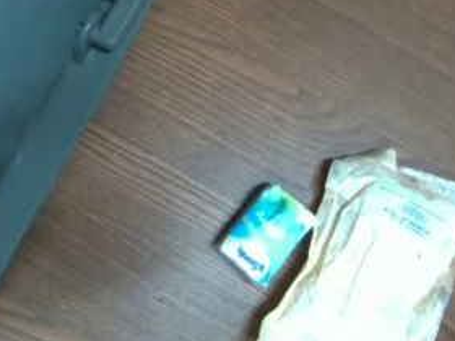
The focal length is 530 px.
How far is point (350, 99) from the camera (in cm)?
49.7
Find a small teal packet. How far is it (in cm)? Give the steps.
Location: (273, 224)
Edges: (240, 268), (293, 198)
Size in the image = sqrt((293 - 240)^2 + (268 - 198)^2) = 88 px
Actual size ≈ 7.3 cm
Distance from the camera = focal length * actual size / size in the image = 530 * 7.3 / 88 = 44.0 cm
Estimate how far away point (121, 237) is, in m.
0.45
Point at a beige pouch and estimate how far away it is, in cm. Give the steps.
Location: (350, 330)
Edges: (308, 258), (441, 315)
Size in the image = sqrt((441 - 308)^2 + (315 - 258)^2) = 145 px
Actual size ≈ 12.5 cm
Distance from the camera = focal length * actual size / size in the image = 530 * 12.5 / 145 = 45.7 cm
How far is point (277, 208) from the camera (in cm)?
44.3
